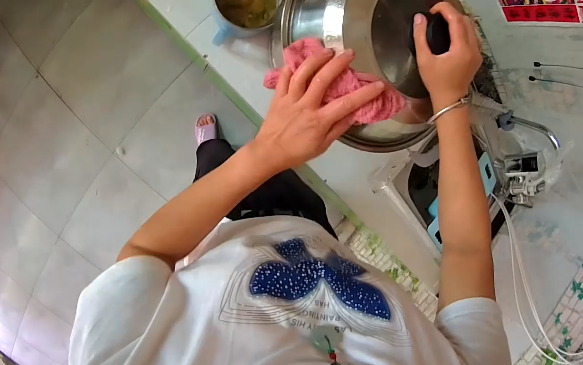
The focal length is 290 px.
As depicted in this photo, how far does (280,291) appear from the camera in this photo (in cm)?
25.9

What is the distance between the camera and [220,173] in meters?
0.336

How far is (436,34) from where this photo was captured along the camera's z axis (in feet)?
0.875

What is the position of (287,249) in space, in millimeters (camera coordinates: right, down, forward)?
(-5, 75, 321)

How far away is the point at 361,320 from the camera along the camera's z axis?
0.819ft

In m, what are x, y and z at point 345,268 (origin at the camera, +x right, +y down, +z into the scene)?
(0.060, 0.097, 0.317)

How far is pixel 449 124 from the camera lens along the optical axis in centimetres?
31.7

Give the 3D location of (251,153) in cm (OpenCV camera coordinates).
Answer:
(-4.7, -3.4, 33.9)

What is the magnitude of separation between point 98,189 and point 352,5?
4.596ft

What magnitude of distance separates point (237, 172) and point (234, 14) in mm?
309

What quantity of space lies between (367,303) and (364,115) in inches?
8.03

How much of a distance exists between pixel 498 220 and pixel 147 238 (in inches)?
47.86

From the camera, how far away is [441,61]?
11.08 inches

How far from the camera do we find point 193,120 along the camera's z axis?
1220 mm

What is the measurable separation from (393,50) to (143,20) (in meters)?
1.082

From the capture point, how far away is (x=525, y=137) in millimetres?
579

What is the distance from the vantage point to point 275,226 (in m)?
0.428
